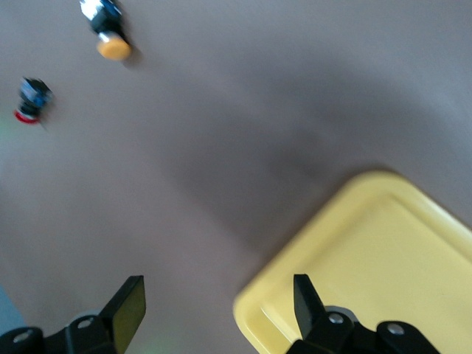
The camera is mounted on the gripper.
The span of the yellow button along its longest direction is 0.04 meters.
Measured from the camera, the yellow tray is 0.28 meters away.
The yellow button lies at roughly 0.38 meters from the camera.
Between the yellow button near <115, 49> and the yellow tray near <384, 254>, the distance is 0.41 meters.
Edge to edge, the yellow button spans 0.03 meters.
